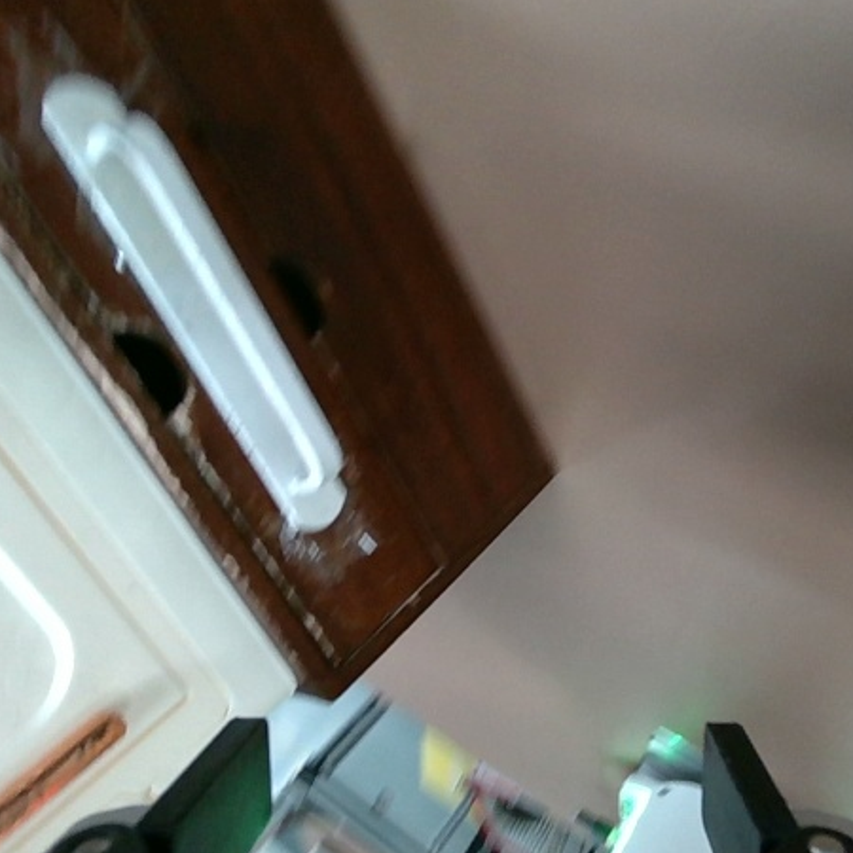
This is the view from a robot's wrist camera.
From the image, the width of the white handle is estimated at 3.8 centimeters.
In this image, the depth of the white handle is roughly 28.9 centimeters.
